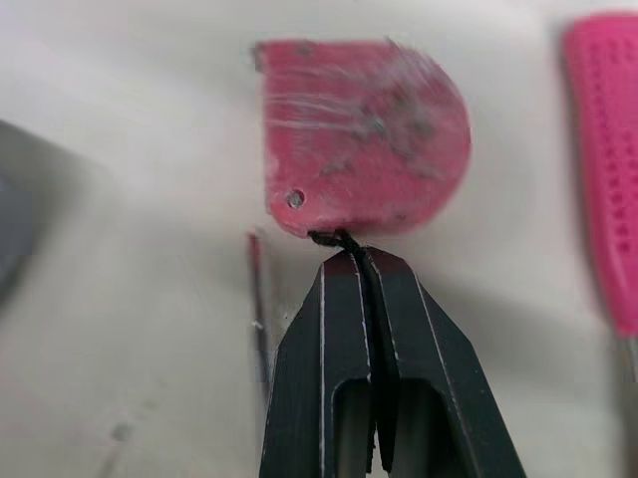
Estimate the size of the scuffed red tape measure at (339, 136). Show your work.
Actual span ~ 5.0 cm
Edge pixels: (265, 139), (468, 132)
Apparent span = sqrt((468 - 265)**2 + (139 - 132)**2) = 203 px
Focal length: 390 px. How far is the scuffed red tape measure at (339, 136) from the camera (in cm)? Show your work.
Depth = focal length * actual span / apparent span = 390 * 5.0 / 203 = 9.6 cm
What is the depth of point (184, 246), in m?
0.108
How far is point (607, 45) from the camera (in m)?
0.126
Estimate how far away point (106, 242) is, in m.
0.108
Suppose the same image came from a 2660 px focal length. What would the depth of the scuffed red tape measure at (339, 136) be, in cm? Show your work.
Depth = focal length * actual span / apparent span = 2660 * 5.0 / 203 = 65.5 cm
